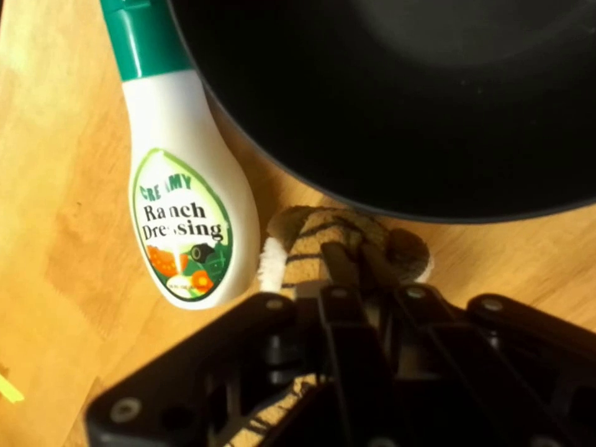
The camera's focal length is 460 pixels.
<question>How far are the dressing bottle at [180, 186] and the surface at [122, 196] from each other?
A) 18 cm B) 9 cm</question>
<answer>B</answer>
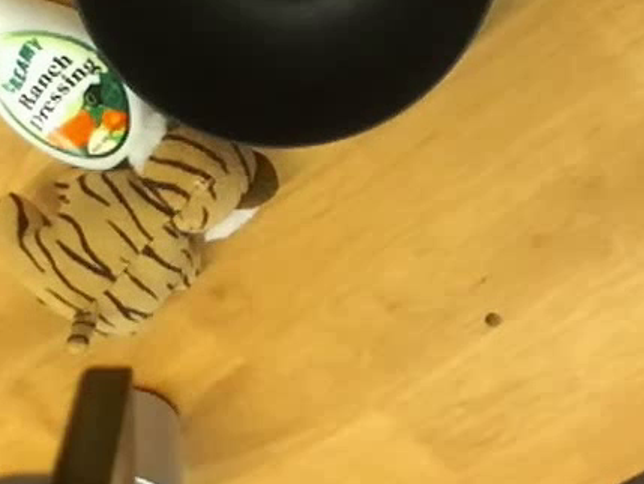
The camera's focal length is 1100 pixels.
<question>How far are the stuffed tiger at [105, 248] and the surface at [24, 38] from each other?
A) 5 cm B) 7 cm C) 10 cm D) 15 cm</question>
<answer>C</answer>
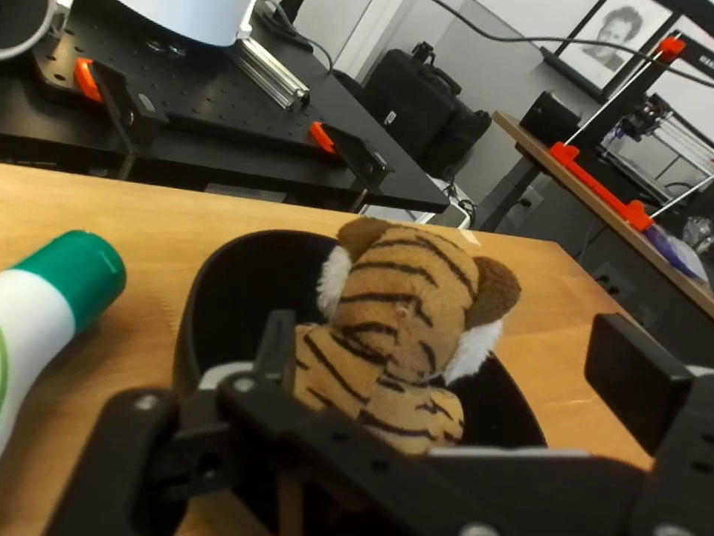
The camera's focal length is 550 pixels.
<question>How far are the black bench at [195, 112] and the tiger at [406, 297] from each other?
A) 31 cm B) 55 cm</question>
<answer>A</answer>
